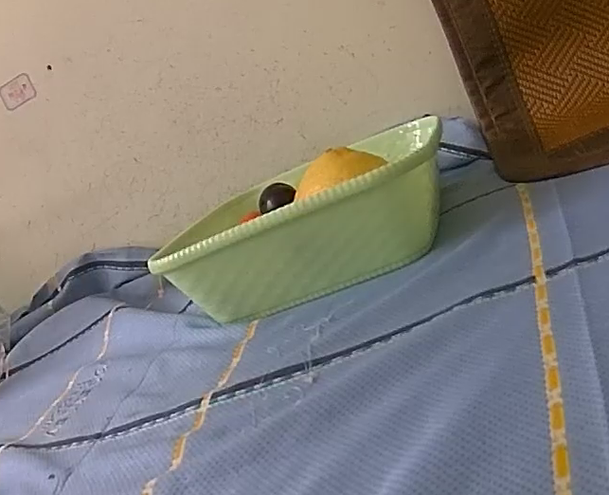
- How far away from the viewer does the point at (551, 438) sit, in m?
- The depth is 0.184 metres.
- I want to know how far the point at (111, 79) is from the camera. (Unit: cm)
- Its depth is about 56.1 centimetres.
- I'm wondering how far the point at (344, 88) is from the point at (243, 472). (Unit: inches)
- Best guess: 14.3 inches.
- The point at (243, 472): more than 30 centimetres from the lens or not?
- No.
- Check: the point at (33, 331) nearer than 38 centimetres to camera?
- No.
